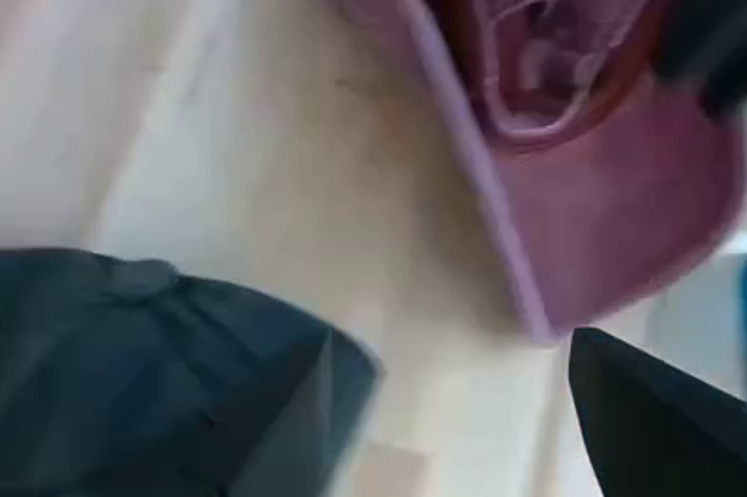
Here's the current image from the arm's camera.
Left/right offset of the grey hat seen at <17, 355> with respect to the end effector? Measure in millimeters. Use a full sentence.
To be in line with the grey hat seen at <17, 355>, the fingertips should slide 105 mm to the left.
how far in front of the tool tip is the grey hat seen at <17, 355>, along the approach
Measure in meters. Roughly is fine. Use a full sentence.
The approach-axis offset between the TCP and the grey hat seen at <17, 355> is 0.03 m.
